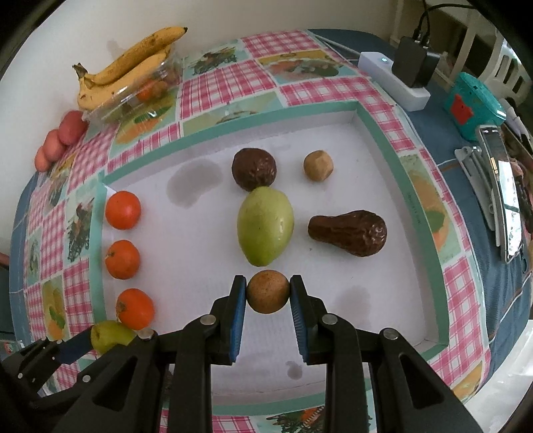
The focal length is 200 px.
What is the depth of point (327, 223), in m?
0.13
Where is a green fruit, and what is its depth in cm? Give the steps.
Pixel: (265, 220)
Opposite edges: (237, 226), (293, 226)
Size in the image = 293 - 237 = 56 px
Real size: about 3.6 cm
Distance from the camera = focal length * real size / size in the image = 200 * 3.6 / 56 = 12.9 cm
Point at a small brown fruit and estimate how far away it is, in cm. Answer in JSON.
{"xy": [317, 163], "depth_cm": 14.7}
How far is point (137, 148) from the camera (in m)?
0.20
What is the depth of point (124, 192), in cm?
16.0
